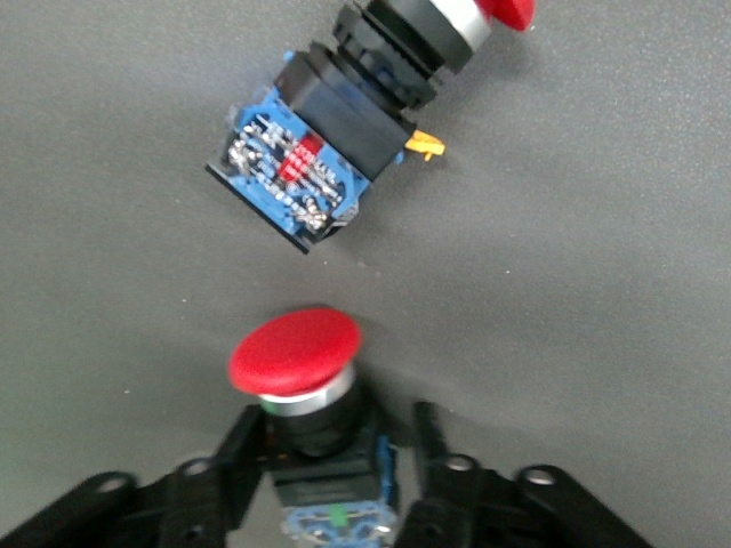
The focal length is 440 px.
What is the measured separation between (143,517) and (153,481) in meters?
0.089

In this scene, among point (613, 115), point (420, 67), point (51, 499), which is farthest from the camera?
point (51, 499)

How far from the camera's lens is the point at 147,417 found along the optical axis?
0.170m

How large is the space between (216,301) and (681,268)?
0.146 m

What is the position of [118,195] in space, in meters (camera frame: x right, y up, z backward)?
(-0.080, 0.026, -0.140)

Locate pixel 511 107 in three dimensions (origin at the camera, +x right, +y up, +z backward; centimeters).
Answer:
(3.9, 4.7, -12.0)

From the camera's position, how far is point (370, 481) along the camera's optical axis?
132mm

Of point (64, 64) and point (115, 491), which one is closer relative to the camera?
point (115, 491)

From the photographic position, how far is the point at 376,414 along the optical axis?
0.500 ft

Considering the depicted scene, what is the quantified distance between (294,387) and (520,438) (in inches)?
3.43

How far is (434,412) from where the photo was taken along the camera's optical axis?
151 mm

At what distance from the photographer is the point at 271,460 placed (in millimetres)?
135

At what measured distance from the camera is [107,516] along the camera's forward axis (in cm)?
9.9

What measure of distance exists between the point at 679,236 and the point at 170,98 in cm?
15.3

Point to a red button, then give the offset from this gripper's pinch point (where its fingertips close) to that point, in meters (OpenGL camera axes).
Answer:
[295,352], offset (-0.011, 0.041, 0.039)

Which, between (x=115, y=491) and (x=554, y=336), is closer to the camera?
(x=115, y=491)

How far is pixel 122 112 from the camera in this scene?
0.131 meters

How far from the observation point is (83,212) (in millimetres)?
143
